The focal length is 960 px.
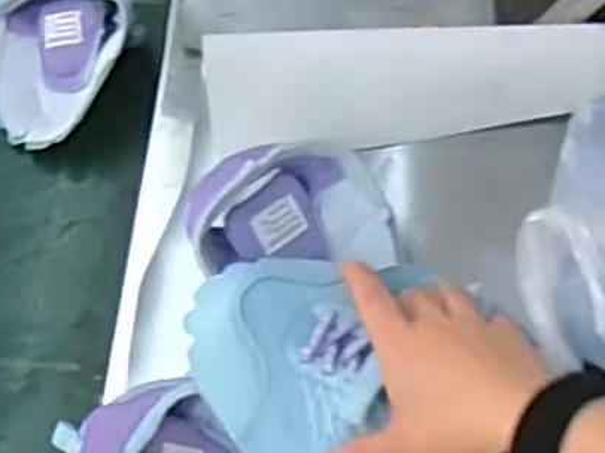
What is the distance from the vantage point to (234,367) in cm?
50.3

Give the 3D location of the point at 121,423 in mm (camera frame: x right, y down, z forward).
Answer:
(-98, 106, 522)

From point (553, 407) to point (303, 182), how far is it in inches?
10.10

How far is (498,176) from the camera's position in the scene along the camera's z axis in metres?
0.64

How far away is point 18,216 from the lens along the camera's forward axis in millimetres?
657

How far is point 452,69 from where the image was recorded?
66.5 centimetres

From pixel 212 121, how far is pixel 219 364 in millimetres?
213

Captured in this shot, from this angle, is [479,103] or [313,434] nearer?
[313,434]

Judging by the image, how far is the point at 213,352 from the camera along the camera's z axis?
50.9 centimetres

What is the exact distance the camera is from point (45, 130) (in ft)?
2.19

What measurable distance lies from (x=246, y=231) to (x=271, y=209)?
0.071 ft

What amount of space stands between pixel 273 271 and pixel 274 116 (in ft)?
0.56

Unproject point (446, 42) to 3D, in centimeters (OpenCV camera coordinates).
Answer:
(10.0, -12.9, 66.7)

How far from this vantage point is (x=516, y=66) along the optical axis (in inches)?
26.17

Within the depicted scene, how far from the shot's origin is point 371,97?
66.6 centimetres

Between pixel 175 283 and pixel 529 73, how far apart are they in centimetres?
28.2

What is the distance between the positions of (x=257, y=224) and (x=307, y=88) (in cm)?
12.9

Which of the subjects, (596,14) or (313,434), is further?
(596,14)

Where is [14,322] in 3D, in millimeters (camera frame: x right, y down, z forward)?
(-191, 63, 630)

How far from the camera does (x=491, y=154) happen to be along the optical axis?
65.6cm
